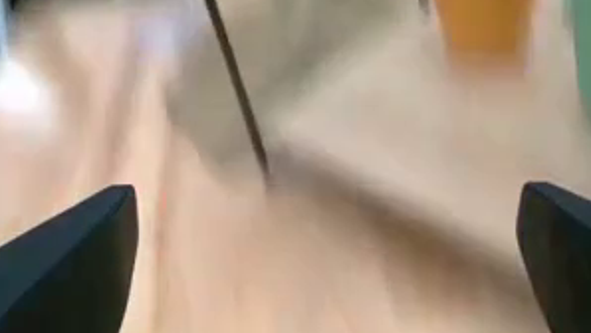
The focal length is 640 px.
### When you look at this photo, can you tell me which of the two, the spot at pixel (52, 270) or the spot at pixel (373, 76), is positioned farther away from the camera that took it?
The spot at pixel (373, 76).

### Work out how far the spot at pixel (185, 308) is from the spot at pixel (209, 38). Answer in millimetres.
283 mm.

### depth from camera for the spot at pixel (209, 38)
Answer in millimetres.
584 mm.

